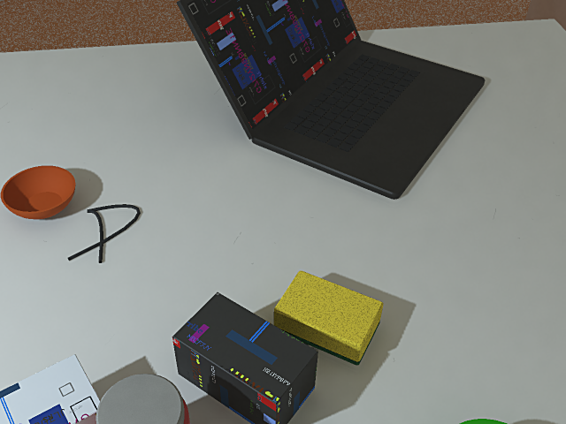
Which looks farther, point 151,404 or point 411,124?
point 411,124

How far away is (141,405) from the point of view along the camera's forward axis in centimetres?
55.1

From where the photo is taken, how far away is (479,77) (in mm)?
1109

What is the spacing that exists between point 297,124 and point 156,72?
295mm

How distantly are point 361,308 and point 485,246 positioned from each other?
22.1 cm

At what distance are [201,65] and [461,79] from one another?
450mm

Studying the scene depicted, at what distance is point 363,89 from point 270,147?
21.4 cm

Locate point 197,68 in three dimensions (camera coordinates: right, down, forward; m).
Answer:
(-0.150, -0.253, 1.137)

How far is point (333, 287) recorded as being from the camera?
2.398 ft

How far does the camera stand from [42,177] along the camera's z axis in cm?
88.8

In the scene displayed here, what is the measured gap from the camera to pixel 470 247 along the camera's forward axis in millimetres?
832

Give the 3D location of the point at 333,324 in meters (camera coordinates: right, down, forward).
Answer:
(0.054, 0.120, 0.693)

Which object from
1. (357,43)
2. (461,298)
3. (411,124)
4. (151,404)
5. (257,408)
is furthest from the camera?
(357,43)

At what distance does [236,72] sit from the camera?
958mm

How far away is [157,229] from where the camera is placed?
0.844 meters

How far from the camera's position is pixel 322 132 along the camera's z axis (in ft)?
3.231

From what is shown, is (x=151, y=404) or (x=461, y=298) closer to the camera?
(x=151, y=404)
